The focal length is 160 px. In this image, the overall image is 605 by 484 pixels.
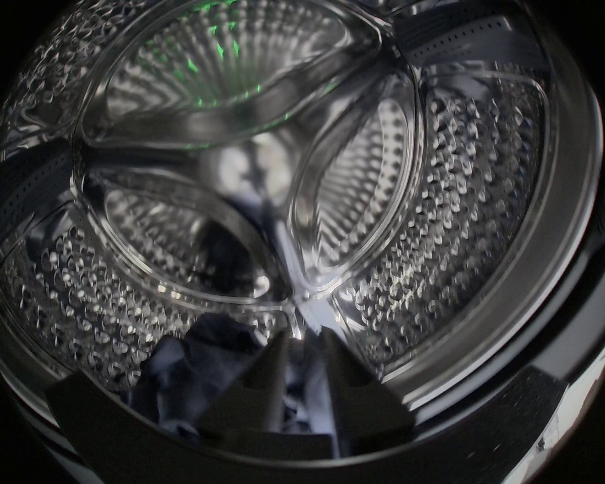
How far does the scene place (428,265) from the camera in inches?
7.74

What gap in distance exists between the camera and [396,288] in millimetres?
233

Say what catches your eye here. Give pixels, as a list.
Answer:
- navy garment (188, 365)
- steel drum (454, 208)

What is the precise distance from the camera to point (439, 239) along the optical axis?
0.608 ft

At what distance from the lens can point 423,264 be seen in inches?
8.04

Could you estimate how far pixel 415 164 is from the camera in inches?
8.18

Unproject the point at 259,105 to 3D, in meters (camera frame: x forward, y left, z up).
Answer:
(0.125, 0.040, 0.129)

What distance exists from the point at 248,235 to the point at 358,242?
200 mm

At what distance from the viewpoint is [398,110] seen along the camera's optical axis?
0.547ft

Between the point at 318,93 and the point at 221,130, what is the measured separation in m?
0.105

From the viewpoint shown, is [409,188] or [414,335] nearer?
[414,335]

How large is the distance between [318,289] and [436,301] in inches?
8.14

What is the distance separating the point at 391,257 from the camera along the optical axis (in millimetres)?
257

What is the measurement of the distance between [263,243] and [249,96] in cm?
17.1

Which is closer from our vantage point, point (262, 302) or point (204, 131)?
point (204, 131)

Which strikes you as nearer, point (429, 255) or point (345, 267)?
point (429, 255)

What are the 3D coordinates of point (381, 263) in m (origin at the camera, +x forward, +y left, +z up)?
(0.271, -0.142, -0.040)

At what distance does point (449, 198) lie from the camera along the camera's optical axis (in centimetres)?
17.0
